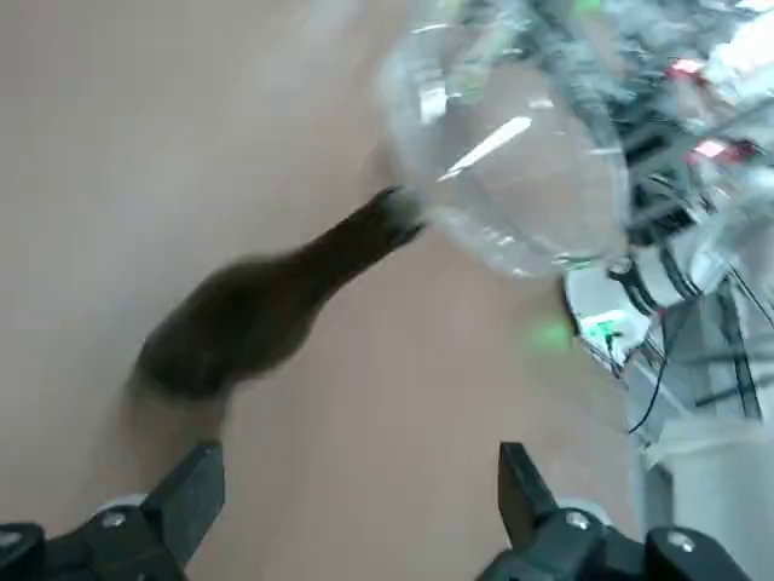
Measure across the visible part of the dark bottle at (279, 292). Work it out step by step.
Real span ~ 6.2 cm
Edge pixels: (260, 257), (305, 338)
Span in the image = sqrt((305 - 260)**2 + (338 - 257)**2) = 93 px
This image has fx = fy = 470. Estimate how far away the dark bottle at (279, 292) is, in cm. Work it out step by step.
Depth = focal length * real span / span in the image = 470 * 6.2 / 93 = 31.3 cm
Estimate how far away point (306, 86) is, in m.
0.657
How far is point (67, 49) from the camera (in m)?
0.454
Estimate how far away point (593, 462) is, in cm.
80.2
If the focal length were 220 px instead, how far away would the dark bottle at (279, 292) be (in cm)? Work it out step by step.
Depth = focal length * real span / span in the image = 220 * 6.2 / 93 = 14.7 cm
